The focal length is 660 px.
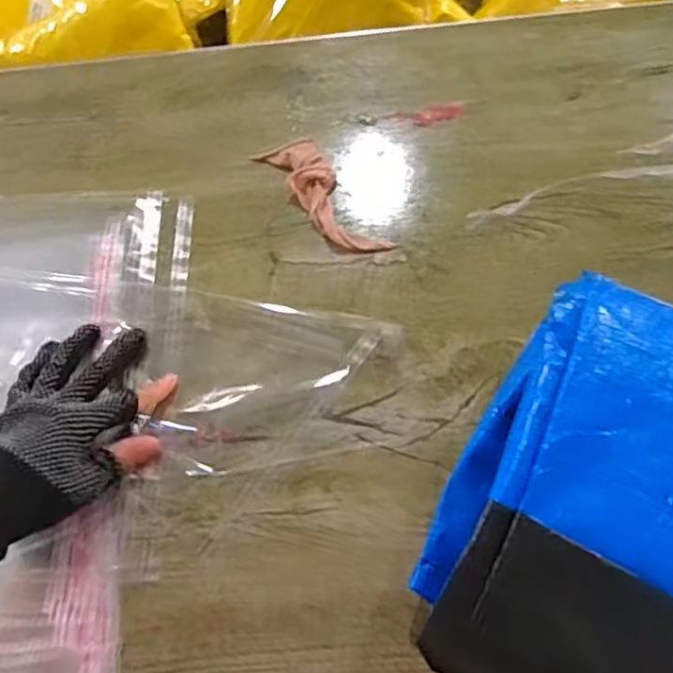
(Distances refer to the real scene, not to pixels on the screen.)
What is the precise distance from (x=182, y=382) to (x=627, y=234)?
35.8 cm

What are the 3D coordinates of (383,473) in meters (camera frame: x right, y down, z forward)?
(0.031, 0.089, 0.464)

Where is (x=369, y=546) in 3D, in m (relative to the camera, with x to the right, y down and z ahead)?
(0.020, 0.132, 0.446)

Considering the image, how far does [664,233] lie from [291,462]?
1.090 feet

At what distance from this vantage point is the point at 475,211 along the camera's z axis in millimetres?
533

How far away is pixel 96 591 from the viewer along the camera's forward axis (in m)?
0.44

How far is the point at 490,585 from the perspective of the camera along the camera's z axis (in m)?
0.35

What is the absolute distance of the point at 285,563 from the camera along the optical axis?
446 mm

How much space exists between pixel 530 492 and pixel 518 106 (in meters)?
0.36

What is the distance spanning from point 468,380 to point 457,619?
17.7 centimetres

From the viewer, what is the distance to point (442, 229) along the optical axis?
528 mm

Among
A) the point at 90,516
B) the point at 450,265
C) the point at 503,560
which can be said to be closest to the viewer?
the point at 503,560

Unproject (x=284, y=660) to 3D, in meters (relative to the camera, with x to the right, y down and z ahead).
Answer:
(-0.033, 0.194, 0.428)

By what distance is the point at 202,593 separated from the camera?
44.3 centimetres

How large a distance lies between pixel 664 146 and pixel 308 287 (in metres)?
0.32

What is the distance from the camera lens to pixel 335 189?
0.54 metres

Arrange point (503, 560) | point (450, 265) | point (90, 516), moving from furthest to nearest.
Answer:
point (450, 265) → point (90, 516) → point (503, 560)

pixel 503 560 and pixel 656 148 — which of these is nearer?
pixel 503 560

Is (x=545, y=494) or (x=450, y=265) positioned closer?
(x=545, y=494)

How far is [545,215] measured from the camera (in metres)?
0.53

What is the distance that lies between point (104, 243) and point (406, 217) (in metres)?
0.25

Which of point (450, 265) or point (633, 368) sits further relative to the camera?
point (450, 265)

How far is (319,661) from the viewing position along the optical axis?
16.79 inches
